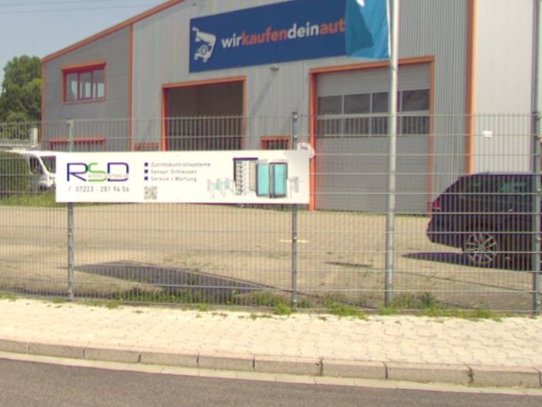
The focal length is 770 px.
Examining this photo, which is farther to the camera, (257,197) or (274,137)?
(274,137)

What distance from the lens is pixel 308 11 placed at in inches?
1059

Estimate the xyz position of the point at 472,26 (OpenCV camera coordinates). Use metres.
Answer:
(5.48, -4.90, 23.88)

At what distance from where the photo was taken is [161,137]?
102 feet

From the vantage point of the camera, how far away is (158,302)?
8816 millimetres

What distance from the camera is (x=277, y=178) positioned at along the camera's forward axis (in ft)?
27.6

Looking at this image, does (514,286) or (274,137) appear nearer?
(514,286)

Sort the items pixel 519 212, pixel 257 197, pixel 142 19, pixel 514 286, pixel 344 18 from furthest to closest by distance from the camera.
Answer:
pixel 142 19, pixel 344 18, pixel 514 286, pixel 519 212, pixel 257 197

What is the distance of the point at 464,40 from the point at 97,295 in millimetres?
17353

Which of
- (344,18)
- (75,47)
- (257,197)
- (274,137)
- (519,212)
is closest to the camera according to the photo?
(257,197)

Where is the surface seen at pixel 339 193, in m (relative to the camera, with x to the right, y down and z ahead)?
(0.66, -0.10, 8.49)

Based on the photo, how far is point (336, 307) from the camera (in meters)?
8.70

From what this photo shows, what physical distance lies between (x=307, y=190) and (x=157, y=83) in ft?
77.2

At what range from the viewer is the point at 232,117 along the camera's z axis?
37.7 m

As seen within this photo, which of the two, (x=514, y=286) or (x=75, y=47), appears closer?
(x=514, y=286)

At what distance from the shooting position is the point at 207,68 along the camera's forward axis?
29.4 meters

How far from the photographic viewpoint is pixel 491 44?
25.0m

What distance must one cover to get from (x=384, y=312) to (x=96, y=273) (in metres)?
4.40

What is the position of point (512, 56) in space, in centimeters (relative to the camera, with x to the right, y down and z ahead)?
(711, -439, 2614)

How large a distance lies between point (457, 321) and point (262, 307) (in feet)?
6.37

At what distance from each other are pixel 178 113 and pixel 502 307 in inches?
1037

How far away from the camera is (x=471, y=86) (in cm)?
2391

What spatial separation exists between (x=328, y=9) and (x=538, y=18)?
653 cm
